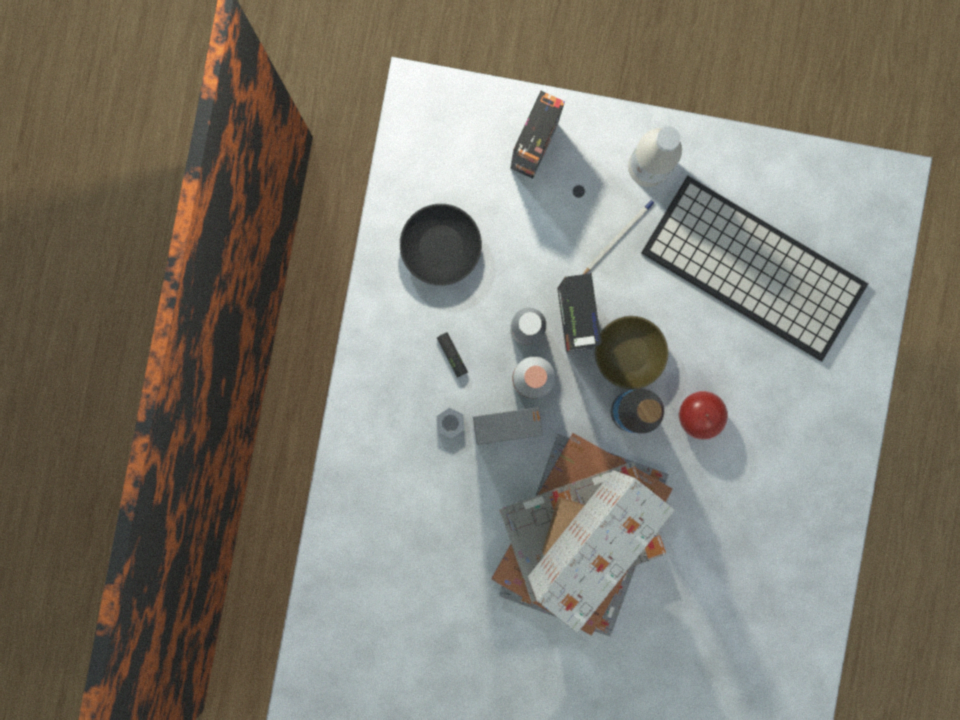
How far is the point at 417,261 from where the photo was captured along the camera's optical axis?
2.265 meters

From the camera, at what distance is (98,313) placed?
320.0 centimetres

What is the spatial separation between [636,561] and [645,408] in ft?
0.928

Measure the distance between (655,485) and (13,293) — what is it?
155.8 cm

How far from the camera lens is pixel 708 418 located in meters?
2.207

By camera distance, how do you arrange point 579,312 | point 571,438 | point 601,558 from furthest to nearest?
point 571,438, point 579,312, point 601,558

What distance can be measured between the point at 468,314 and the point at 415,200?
18.0cm

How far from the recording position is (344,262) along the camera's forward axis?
3.208m

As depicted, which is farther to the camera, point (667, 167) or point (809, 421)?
point (809, 421)

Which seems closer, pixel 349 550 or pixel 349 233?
pixel 349 550

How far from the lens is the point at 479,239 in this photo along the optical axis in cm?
224.1

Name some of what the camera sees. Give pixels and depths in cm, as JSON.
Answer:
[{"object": "box", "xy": [598, 548], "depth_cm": 185.7}, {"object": "battery", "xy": [452, 354], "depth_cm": 225.3}]

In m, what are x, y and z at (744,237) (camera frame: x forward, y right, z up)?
(2.263, 0.376, 0.174)

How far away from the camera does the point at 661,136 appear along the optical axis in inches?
80.78

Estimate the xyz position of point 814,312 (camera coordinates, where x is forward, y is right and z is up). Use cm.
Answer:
(226.3, 47.6, 6.8)

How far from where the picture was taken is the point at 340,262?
3208 mm

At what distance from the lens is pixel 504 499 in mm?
2264

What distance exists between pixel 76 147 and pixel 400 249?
4.036 feet
